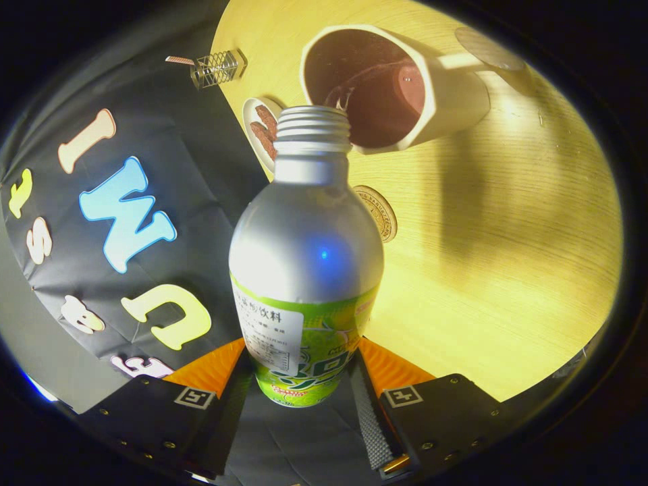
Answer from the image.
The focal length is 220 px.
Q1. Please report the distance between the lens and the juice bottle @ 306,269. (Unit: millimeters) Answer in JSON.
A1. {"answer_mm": 68}

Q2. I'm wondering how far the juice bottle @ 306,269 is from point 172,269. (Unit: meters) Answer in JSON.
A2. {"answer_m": 0.755}

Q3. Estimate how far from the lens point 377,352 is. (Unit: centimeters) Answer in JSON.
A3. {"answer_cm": 11.7}

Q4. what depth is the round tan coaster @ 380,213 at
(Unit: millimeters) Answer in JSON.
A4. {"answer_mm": 313}

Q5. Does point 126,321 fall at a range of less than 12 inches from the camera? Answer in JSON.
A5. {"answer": false}

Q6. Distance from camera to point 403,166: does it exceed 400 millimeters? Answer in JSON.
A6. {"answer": false}

